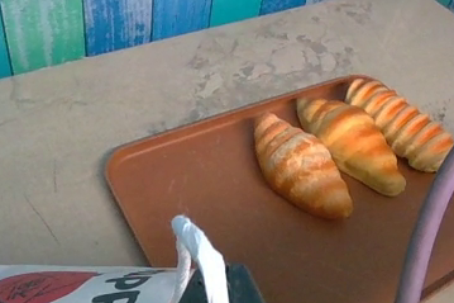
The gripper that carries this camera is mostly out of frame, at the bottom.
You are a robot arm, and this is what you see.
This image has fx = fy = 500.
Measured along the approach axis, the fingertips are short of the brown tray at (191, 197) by 0.33 m.
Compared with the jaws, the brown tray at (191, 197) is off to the left.
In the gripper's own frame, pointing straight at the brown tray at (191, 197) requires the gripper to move down.
